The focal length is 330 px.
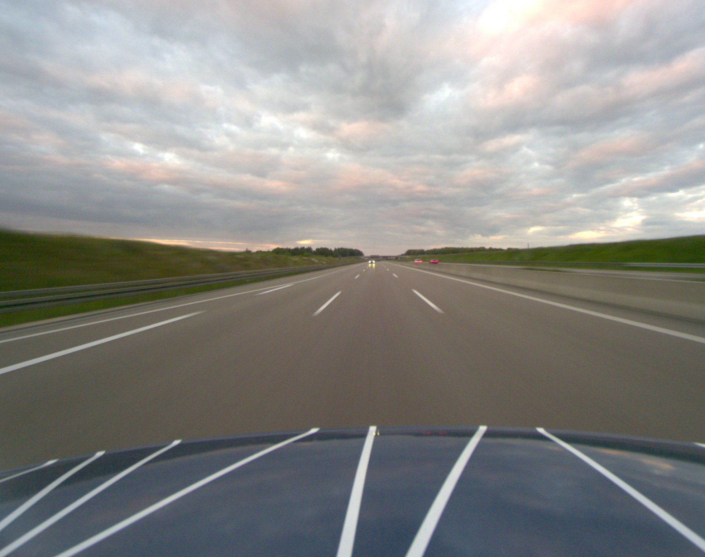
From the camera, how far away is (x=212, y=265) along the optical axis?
93.6ft

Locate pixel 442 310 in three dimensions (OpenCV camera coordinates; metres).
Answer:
(2.94, 1.00, 10.36)

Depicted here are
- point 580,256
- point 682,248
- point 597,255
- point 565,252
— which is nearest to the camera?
point 682,248

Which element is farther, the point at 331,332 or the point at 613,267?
the point at 613,267

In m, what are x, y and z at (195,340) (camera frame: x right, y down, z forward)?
(-3.38, 1.33, 7.41)

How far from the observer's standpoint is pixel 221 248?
35273mm

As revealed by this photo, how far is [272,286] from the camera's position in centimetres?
2226

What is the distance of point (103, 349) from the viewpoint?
7101mm

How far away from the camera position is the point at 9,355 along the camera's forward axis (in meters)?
6.90

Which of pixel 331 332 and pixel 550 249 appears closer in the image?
pixel 331 332

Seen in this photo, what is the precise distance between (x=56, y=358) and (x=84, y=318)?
5.46 m

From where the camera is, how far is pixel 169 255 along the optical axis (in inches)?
968

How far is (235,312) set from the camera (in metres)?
11.2

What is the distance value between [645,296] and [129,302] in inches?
731

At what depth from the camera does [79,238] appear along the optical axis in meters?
19.3

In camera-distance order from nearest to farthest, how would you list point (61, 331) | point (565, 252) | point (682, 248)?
point (61, 331) < point (682, 248) < point (565, 252)

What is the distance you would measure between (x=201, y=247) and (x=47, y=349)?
2594cm

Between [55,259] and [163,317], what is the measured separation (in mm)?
9413

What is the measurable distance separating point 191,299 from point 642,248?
46228 millimetres

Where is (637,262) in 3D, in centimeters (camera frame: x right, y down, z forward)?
(3101, -179, 3325)

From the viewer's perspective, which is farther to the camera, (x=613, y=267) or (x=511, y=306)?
(x=613, y=267)

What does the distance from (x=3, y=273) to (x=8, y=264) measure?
777mm

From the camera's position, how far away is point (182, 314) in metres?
11.3
